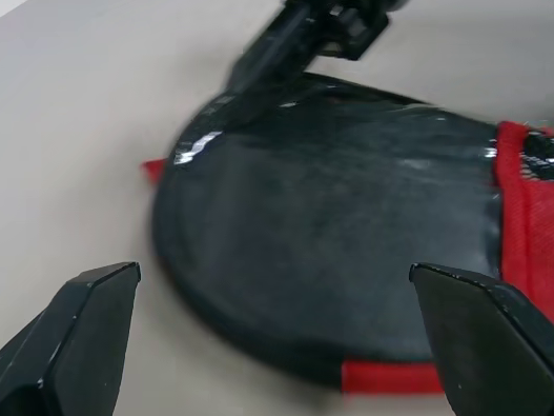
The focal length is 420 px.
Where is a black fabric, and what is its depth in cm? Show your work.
Position in the image: (298, 212)
Opposite edges: (160, 184), (490, 274)
Size in the image = √((490 − 160)² + (274 − 184)²) = 342 px
Actual size ≈ 15.7 cm
Distance from the camera = focal length × actual size ÷ size in the image = 420 × 15.7 ÷ 342 = 19.3 cm
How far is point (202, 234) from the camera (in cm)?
19.4
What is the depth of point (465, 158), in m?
0.193
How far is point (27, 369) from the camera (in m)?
0.060
